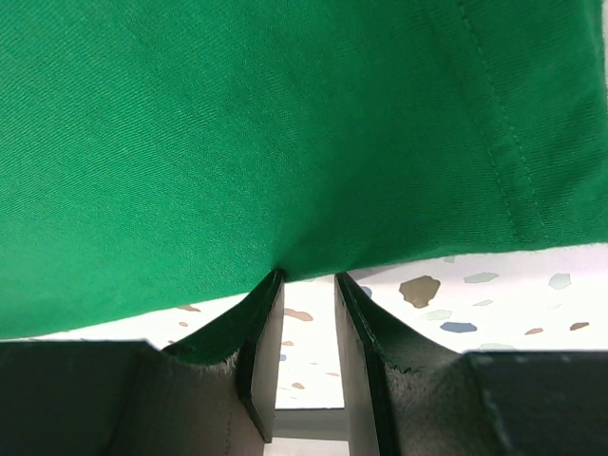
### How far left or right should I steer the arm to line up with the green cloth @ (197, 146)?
Left by 1.1 inches

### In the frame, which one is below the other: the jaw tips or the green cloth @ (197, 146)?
The jaw tips

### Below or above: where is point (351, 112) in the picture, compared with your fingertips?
Above

